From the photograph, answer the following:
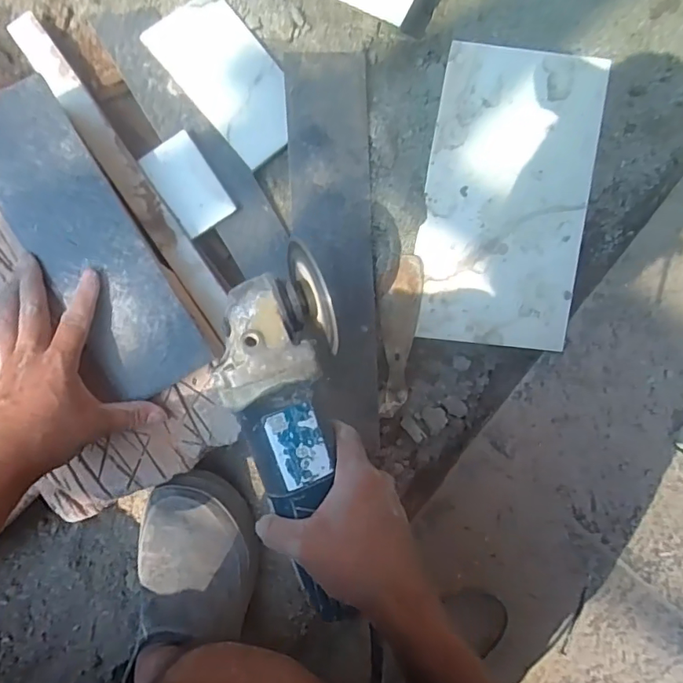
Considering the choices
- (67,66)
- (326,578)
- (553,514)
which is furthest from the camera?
(553,514)

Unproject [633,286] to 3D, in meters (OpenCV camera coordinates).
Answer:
(0.319, -0.060, 0.557)

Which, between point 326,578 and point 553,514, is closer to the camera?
point 326,578

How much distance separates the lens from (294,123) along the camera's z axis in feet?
1.64

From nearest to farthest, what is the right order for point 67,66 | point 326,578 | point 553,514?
1. point 326,578
2. point 67,66
3. point 553,514

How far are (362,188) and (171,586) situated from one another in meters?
0.42

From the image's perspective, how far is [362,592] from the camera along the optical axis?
326 millimetres

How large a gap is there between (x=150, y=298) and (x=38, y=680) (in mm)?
409

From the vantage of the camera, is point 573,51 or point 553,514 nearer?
point 573,51

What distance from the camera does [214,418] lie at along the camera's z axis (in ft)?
1.49

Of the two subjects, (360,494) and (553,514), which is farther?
(553,514)

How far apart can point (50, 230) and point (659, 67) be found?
0.63 metres

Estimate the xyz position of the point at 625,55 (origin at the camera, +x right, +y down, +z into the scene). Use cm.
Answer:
(29.1, -29.3, 52.2)

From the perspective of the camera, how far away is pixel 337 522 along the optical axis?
34.1 centimetres

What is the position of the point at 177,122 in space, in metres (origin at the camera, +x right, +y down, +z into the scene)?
(-0.159, -0.213, 0.497)

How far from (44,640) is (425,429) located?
0.44 metres

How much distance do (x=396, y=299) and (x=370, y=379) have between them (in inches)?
3.38

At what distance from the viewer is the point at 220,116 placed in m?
0.50

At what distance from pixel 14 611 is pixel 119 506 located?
144mm

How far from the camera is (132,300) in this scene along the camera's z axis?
430 mm

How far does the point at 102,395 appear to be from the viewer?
428 mm

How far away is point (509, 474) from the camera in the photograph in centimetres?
54.2

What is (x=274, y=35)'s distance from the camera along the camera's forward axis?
20.22 inches
